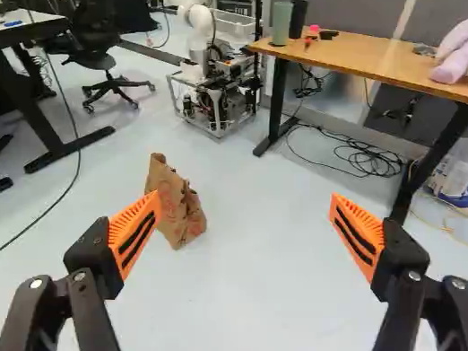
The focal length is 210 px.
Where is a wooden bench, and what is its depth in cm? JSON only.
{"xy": [363, 61], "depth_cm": 89.9}
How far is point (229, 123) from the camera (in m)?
1.602
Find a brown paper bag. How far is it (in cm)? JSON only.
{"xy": [181, 214], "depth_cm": 91.2}
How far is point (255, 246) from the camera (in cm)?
101.7
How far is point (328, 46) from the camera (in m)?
1.050
